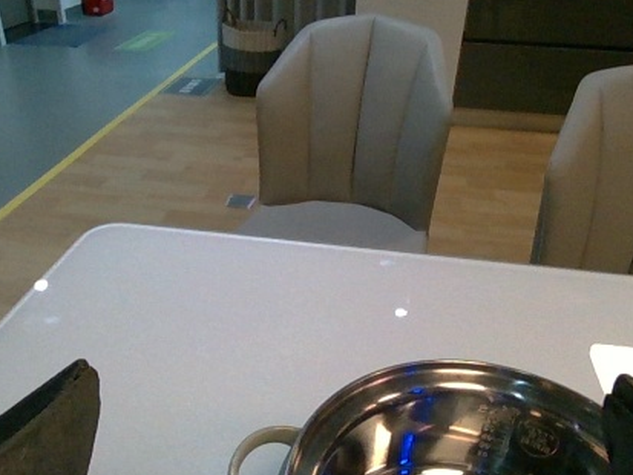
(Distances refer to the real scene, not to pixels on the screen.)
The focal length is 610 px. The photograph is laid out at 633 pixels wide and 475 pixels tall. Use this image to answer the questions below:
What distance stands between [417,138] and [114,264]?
758mm

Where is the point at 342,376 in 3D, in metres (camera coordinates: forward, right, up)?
(0.627, 0.026, -0.143)

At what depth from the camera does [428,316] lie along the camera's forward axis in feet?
2.38

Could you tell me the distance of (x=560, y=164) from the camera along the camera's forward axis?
1.09m

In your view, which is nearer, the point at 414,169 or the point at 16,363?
the point at 16,363

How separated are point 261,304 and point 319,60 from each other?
793 mm

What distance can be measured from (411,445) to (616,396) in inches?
13.01

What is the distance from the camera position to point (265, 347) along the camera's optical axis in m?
0.67

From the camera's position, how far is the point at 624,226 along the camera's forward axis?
1.13m

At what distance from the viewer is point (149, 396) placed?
23.23 inches

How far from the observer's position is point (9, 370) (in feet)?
2.02

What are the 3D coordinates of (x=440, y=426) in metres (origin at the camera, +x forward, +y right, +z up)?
(0.409, 0.083, -0.127)

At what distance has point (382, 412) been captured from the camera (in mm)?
396

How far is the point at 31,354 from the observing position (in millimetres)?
639

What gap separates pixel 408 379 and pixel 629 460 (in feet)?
1.06

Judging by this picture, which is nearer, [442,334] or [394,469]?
[394,469]

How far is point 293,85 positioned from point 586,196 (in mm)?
655

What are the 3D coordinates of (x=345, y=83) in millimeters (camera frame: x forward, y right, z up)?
(1385, 64, 343)

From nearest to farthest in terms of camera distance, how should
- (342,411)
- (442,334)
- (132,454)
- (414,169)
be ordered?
(342,411) → (132,454) → (442,334) → (414,169)

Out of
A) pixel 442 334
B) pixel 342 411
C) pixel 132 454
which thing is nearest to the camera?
pixel 342 411

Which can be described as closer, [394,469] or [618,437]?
[618,437]

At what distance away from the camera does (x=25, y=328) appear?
682mm

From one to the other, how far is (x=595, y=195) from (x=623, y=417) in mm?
1122
